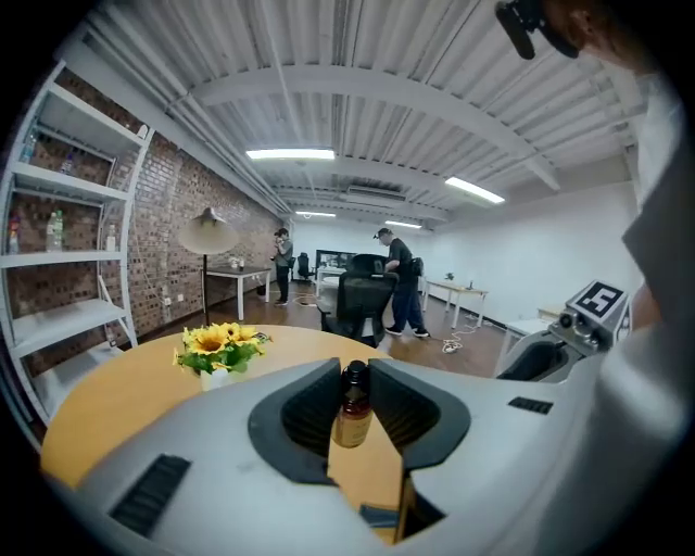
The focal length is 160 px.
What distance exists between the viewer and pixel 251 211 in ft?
11.543

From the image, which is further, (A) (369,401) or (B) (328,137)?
(B) (328,137)

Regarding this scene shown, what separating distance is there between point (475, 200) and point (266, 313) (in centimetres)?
489.1

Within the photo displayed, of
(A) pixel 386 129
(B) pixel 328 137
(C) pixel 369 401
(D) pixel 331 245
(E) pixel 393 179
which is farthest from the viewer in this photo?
(D) pixel 331 245

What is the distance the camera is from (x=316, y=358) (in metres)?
0.523

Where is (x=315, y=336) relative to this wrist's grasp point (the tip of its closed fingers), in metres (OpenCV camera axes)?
(-0.165, 0.228, 0.580)

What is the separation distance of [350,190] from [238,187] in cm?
243.9

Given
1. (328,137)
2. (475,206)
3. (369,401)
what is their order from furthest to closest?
(475,206), (328,137), (369,401)

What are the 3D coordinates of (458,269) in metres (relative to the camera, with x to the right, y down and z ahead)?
(3.120, -0.085, 4.253)

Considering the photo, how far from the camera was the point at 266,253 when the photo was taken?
4.682 meters

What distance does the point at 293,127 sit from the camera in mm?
1888

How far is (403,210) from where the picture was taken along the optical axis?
4.638 meters

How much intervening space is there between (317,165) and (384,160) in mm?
1247

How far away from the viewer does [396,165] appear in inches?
108.39

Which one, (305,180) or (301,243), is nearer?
(305,180)

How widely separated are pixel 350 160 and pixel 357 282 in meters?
2.600

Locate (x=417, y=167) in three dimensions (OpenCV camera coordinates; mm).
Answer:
(1289, -2041, 2735)

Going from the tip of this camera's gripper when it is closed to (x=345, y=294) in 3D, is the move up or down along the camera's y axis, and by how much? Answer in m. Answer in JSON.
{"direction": "down", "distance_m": 0.110}

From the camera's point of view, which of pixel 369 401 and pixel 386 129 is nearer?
pixel 369 401

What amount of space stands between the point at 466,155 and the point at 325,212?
158.36 inches

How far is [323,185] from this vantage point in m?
3.890

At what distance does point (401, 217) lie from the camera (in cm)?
522.2

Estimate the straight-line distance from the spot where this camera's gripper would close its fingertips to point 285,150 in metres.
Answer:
2.351

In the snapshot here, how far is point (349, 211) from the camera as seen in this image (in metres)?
5.105

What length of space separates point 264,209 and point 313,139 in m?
2.716

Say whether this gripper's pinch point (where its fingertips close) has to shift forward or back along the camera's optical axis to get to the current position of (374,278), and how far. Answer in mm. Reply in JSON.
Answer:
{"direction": "forward", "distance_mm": 1095}

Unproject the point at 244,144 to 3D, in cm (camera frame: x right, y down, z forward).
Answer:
(-187.5, -226.6, 215.2)
